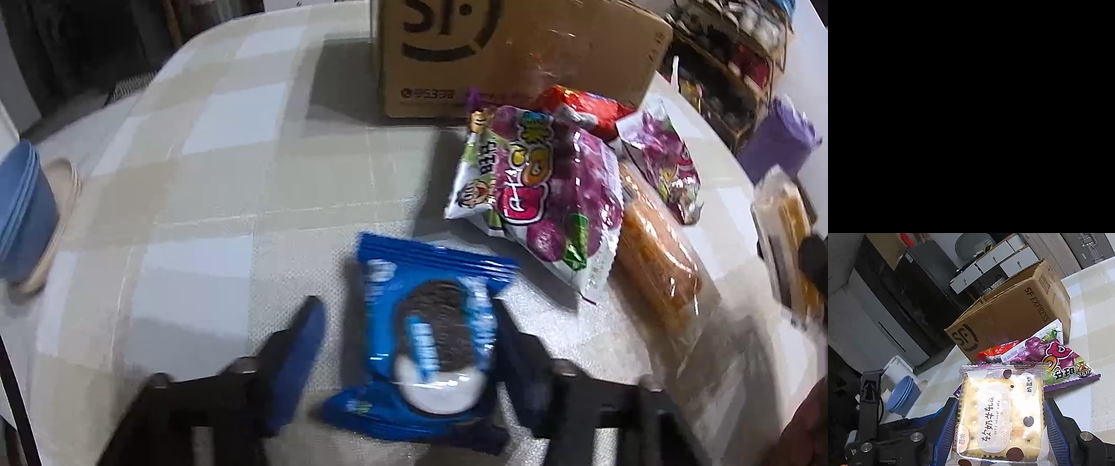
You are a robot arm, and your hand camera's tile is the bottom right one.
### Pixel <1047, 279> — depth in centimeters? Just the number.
25.0

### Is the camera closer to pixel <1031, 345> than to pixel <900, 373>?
yes

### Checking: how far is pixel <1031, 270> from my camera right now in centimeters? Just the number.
34.1

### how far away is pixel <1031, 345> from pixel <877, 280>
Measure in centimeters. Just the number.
329.6

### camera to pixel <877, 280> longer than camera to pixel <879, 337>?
no

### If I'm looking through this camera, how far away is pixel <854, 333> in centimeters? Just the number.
323.7

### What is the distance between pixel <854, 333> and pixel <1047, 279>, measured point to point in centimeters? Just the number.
399.4

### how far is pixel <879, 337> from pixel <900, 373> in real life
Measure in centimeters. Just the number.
294.8

